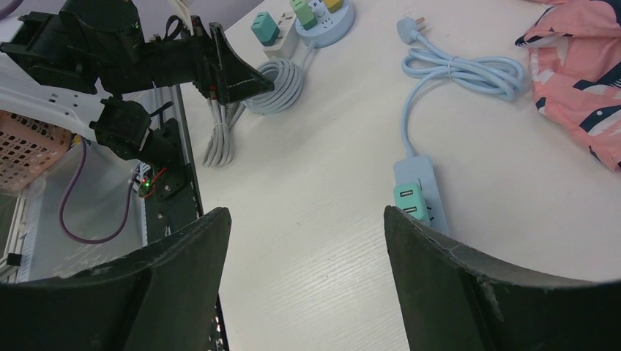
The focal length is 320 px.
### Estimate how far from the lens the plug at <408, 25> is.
Close to 46.1 cm.

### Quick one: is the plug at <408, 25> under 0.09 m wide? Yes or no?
yes

